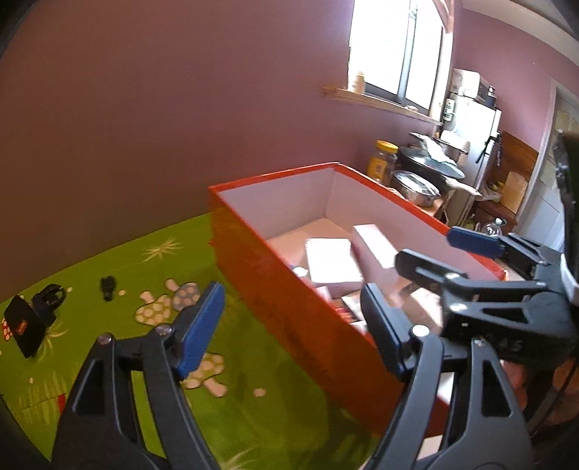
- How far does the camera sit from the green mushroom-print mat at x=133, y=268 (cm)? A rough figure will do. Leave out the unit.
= 28
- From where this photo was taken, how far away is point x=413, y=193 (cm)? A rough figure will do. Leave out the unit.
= 65
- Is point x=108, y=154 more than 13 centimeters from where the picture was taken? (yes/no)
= yes
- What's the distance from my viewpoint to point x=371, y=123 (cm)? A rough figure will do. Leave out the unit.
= 65
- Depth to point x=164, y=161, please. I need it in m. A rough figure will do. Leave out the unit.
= 0.30
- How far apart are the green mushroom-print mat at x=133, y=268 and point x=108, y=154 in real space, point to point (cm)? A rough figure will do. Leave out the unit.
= 17
